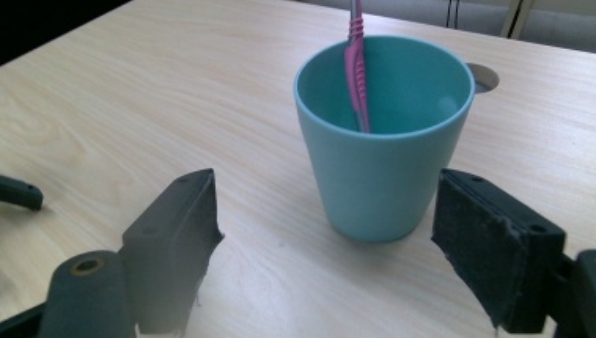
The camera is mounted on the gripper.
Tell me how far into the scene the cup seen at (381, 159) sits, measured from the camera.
151 millimetres.
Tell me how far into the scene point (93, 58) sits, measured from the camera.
450 millimetres.
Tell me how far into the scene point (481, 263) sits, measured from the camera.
79 millimetres.
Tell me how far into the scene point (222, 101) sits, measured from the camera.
347 millimetres.
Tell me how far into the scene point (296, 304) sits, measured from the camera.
200 millimetres.
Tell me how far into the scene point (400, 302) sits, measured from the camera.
194 millimetres.
